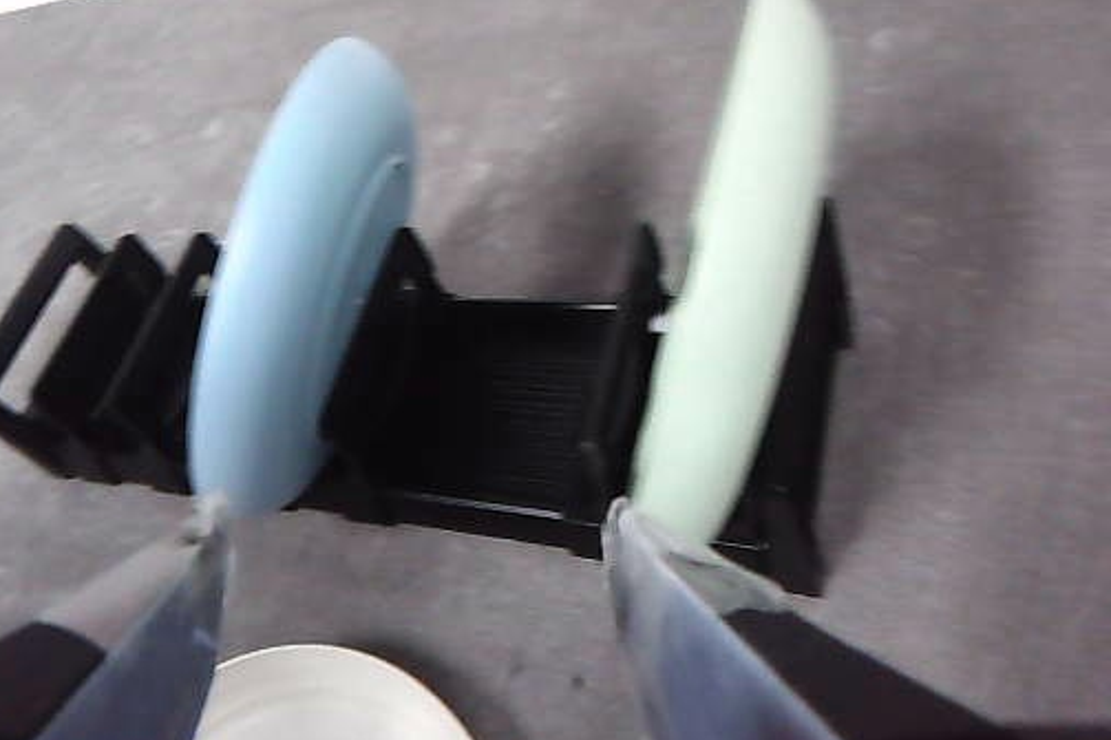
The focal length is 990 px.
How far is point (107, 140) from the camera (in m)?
0.756
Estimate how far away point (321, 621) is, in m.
0.433
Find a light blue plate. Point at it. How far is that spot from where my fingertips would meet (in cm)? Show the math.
Where the fingertips would meet: pixel (420, 531), depth ≈ 13.4 cm
Light blue plate: pixel (323, 204), depth ≈ 32.4 cm
Forward = object depth - fingertip depth = 32.4 - 13.4 = 19.0 cm
Right of the fingertips ≈ -3.2 cm
Down from the fingertips ≈ -7.0 cm
Total distance = sqrt(forward^2 + right^2 + down^2) = sqrt(19.0^2 + (-3.2)^2 + (-7.0)^2) = 20.5 cm
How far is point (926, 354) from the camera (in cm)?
38.9
